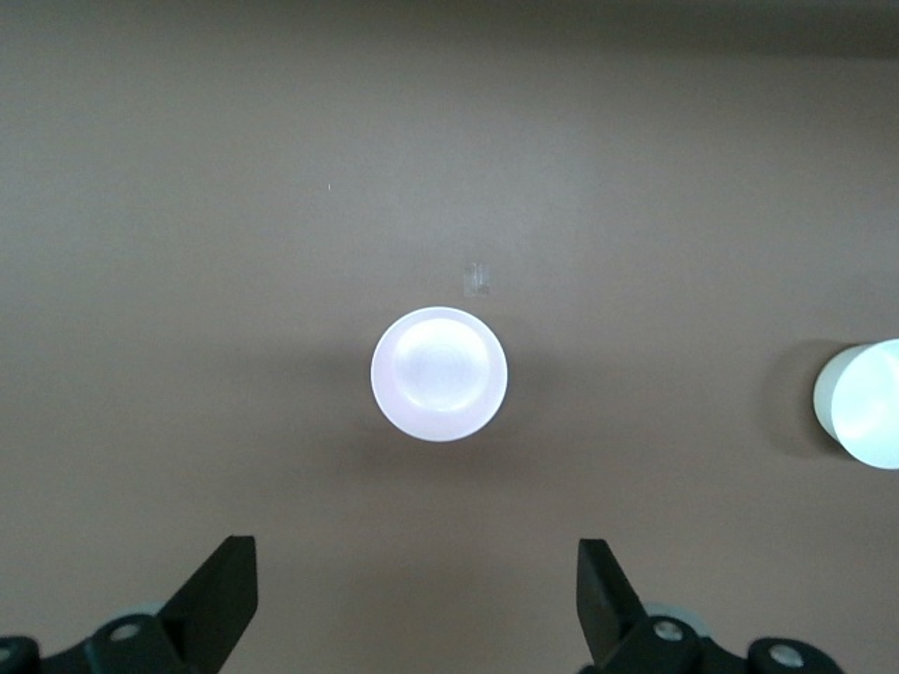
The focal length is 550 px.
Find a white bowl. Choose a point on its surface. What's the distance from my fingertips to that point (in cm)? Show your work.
Where the fingertips would meet: pixel (419, 548), depth: about 16.4 cm
White bowl: pixel (863, 403), depth: about 51.6 cm
Forward = object depth - fingertip depth = 51.6 - 16.4 = 35.2 cm
Right of the fingertips: about 40.2 cm
Down from the fingertips: about -0.4 cm
Total distance = sqrt(forward^2 + right^2 + down^2) = sqrt(35.2^2 + 40.2^2 + (-0.4)^2) = 53.4 cm
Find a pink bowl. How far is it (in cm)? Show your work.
Pixel: (437, 375)
Opposite edges: (370, 374), (507, 374)
Apparent span = 507 - 370 = 137 px
Actual span: about 12.3 cm
Depth = focal length * actual span / apparent span = 550 * 12.3 / 137 = 49.4 cm
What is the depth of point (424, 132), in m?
0.498
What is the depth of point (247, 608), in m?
0.144
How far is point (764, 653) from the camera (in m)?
0.096
